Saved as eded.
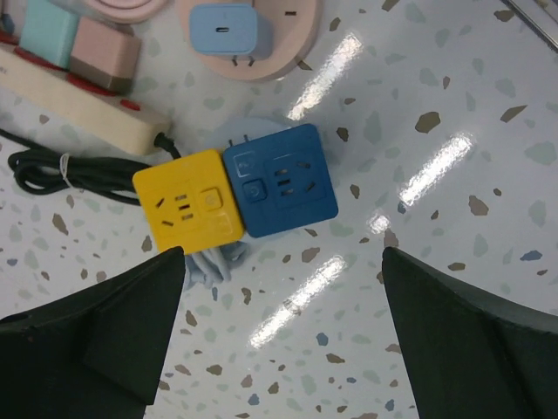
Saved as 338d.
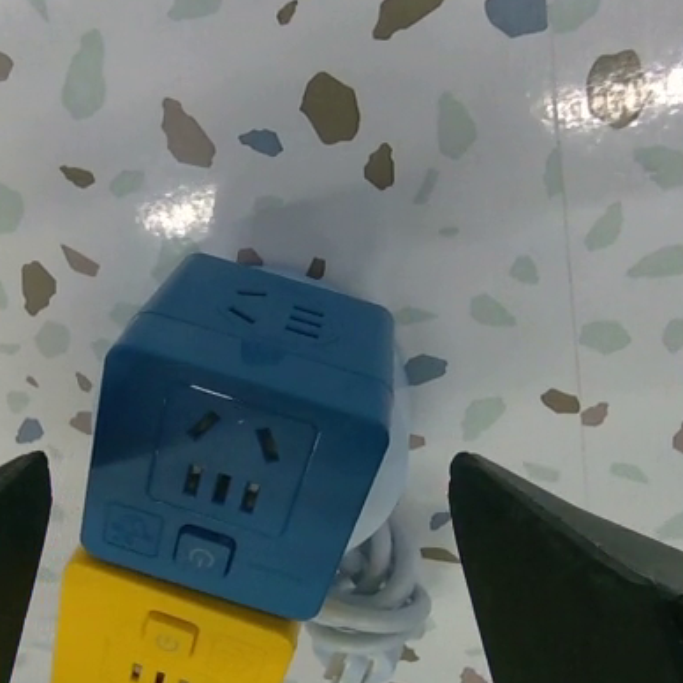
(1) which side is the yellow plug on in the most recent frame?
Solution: left
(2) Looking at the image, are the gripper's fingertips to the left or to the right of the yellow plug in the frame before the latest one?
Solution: right
